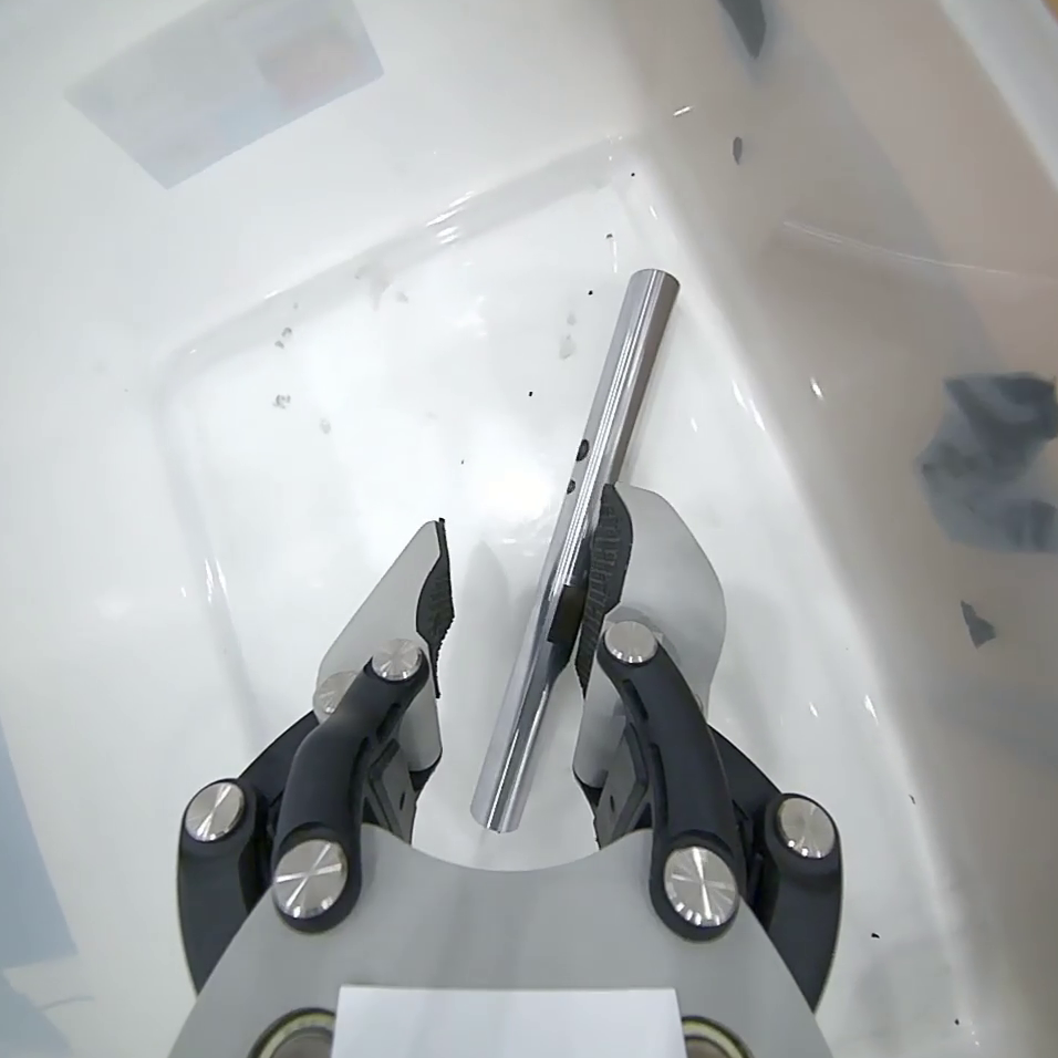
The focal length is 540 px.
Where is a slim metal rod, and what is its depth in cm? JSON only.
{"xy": [584, 479], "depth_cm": 14.5}
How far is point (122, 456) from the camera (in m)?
0.183
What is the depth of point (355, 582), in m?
0.163
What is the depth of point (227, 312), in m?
0.176
